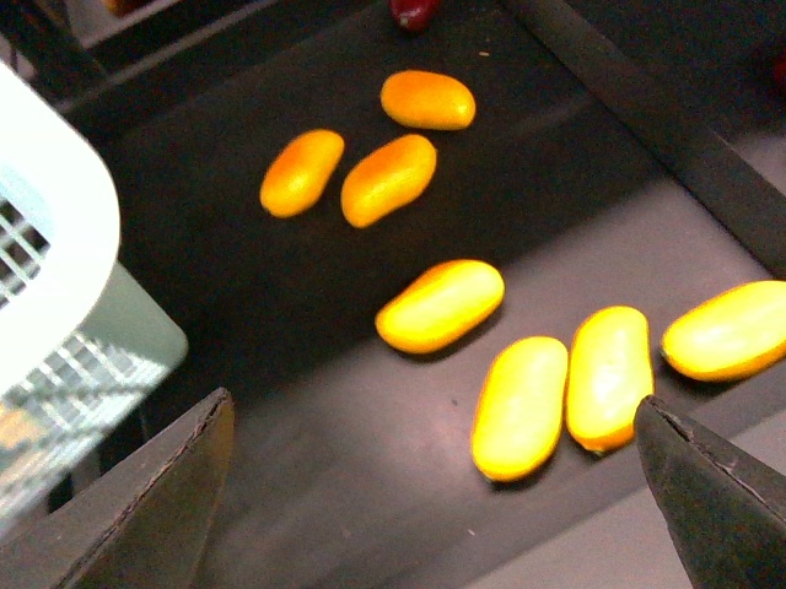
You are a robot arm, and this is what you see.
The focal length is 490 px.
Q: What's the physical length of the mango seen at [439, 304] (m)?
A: around 0.106 m
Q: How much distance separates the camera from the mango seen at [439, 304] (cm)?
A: The mango seen at [439, 304] sits about 39.1 cm away.
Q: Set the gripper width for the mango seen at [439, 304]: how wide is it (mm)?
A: 63 mm, roughly.
